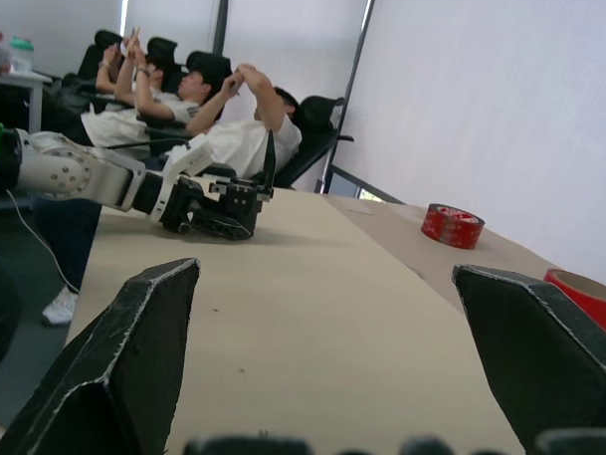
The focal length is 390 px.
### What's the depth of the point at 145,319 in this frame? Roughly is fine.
7 centimeters

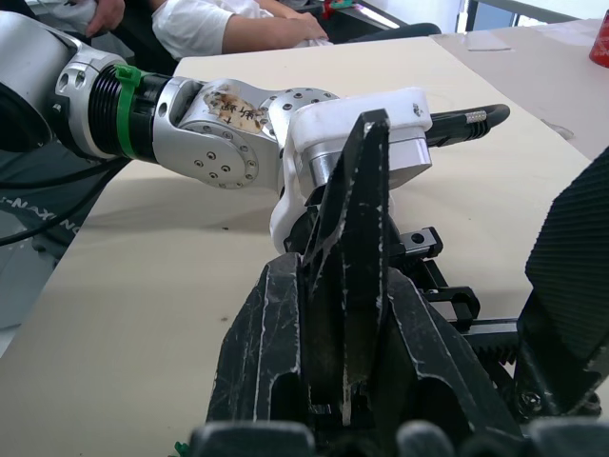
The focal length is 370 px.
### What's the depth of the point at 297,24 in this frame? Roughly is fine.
104 centimeters

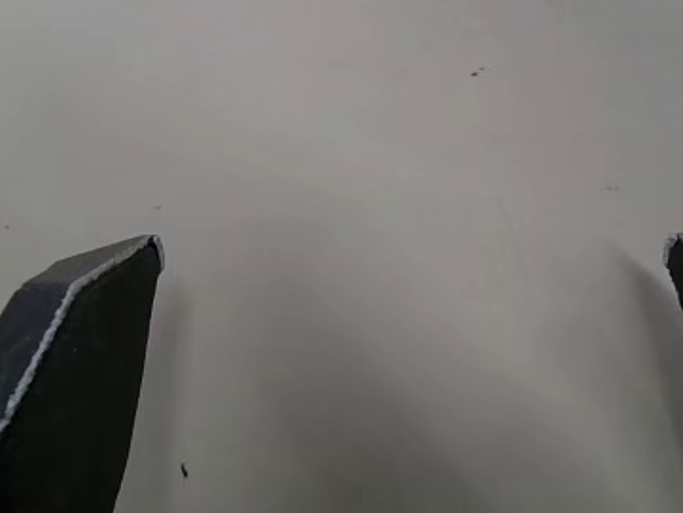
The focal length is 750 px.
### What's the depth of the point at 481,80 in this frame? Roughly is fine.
15 centimeters

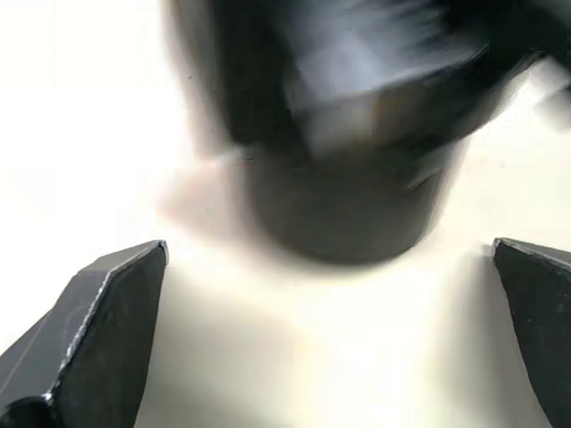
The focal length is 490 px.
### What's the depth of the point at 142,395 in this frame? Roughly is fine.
9 centimeters

